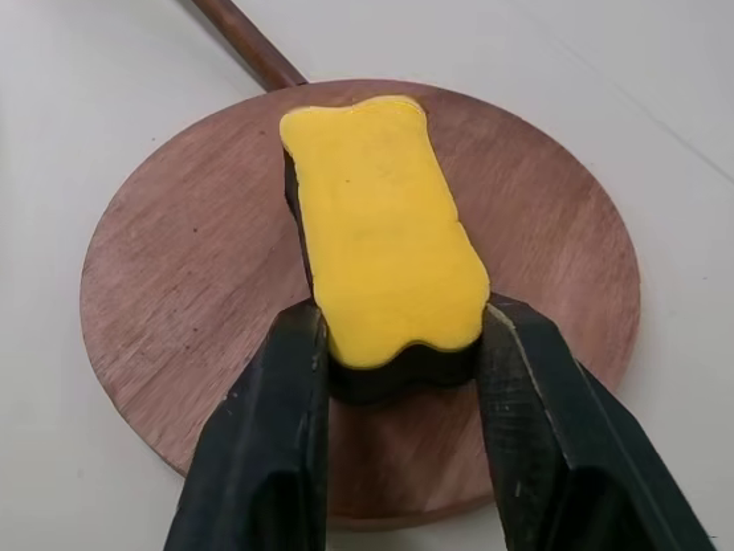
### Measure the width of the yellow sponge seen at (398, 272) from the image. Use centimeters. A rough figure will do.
3 cm

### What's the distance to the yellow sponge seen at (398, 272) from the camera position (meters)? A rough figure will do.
0.09 m

